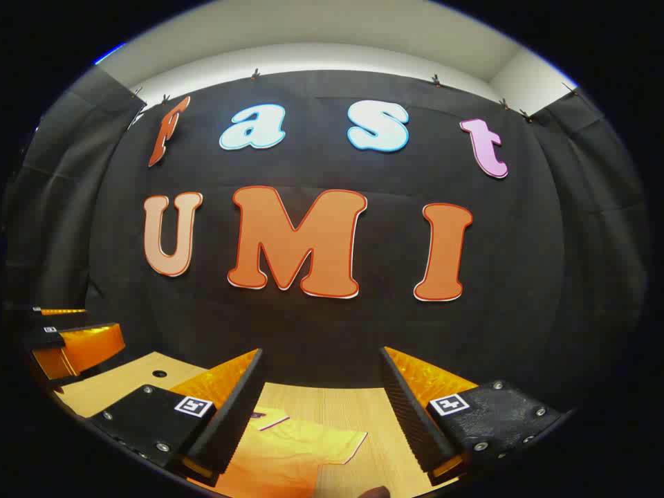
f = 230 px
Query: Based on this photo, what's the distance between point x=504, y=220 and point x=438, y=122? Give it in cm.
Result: As the crow flies, point x=504, y=220 to point x=438, y=122 is 44.7 centimeters.
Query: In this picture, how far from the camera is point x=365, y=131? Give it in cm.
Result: Relative to the camera, point x=365, y=131 sits at a depth of 60.5 centimeters.
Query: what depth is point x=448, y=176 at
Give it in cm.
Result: Measured from the camera, point x=448, y=176 is 58.7 centimeters away.
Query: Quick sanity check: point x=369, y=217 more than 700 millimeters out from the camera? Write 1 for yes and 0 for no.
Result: 0
